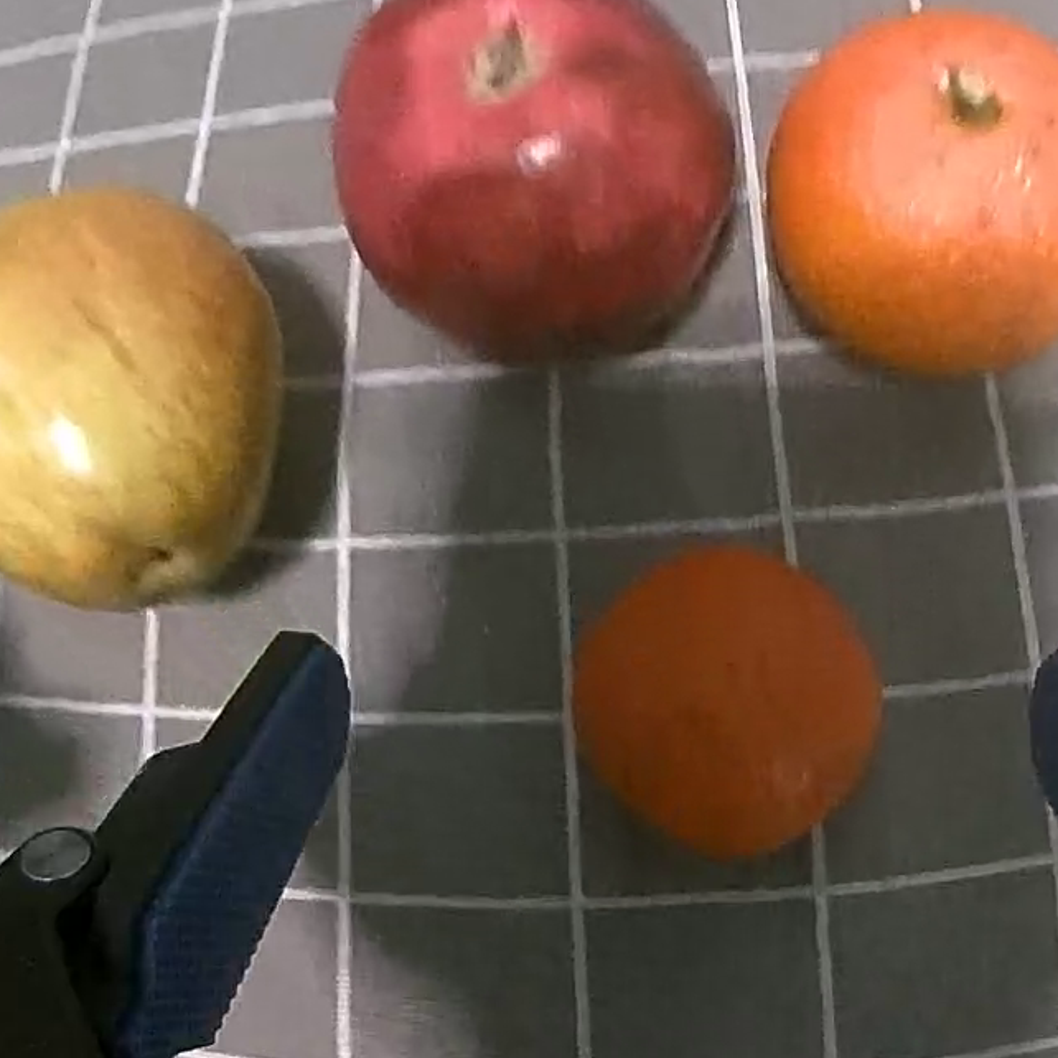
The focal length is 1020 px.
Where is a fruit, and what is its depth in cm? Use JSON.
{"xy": [529, 137], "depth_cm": 14.2}
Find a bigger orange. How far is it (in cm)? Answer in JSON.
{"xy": [951, 188], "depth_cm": 14.3}
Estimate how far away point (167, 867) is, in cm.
7.0
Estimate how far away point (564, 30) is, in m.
0.147
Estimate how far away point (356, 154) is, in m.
0.152
